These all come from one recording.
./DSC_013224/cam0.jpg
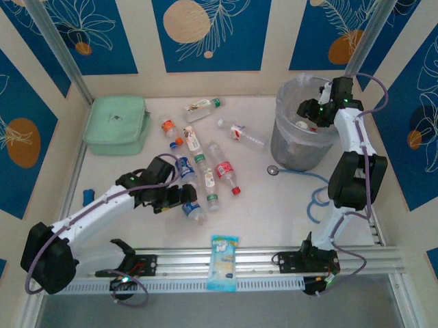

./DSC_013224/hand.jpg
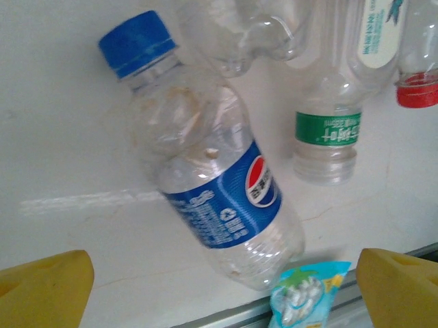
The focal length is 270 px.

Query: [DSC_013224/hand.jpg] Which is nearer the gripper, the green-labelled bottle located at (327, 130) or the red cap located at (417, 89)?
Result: The green-labelled bottle
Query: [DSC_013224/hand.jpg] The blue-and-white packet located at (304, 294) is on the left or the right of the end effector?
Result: Right
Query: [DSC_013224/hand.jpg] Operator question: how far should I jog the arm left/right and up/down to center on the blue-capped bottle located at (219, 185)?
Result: 0.1 inches to the left; 0.4 inches up
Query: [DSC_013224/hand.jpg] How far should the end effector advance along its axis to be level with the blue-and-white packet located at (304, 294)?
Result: ~4.0 inches
